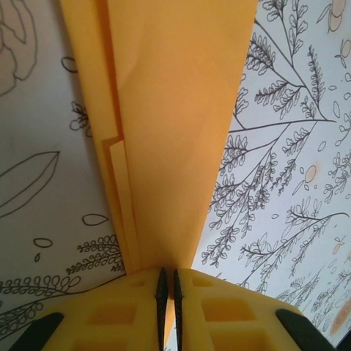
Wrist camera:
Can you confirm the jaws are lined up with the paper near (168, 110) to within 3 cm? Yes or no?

No

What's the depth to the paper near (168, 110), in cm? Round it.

7 cm

